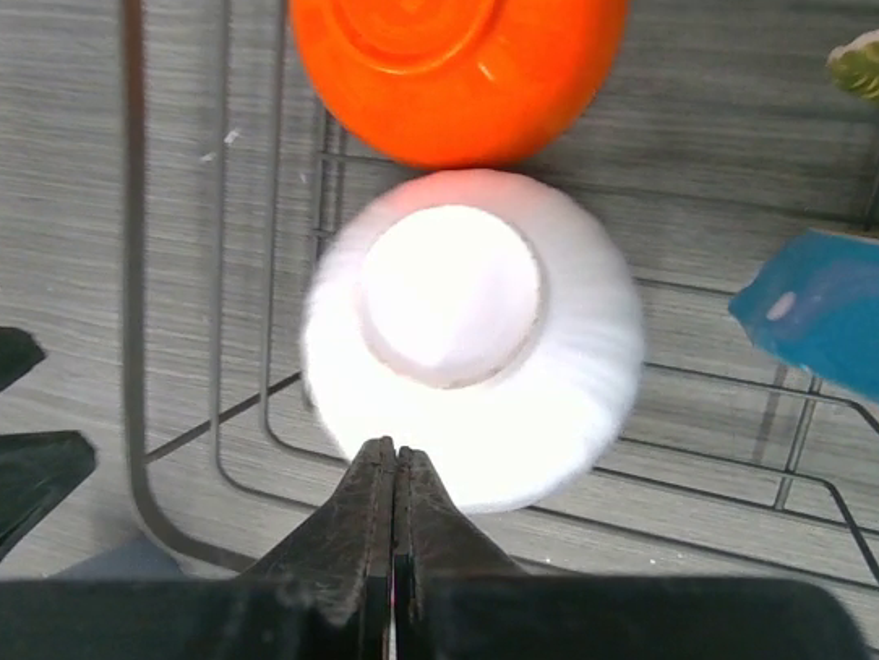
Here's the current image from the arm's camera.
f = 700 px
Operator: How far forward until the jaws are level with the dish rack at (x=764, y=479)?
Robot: ~65 mm
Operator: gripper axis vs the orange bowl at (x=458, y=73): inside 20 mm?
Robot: No
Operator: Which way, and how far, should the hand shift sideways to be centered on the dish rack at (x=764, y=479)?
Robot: Right 145 mm
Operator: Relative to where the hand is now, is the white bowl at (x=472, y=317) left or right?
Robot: Right
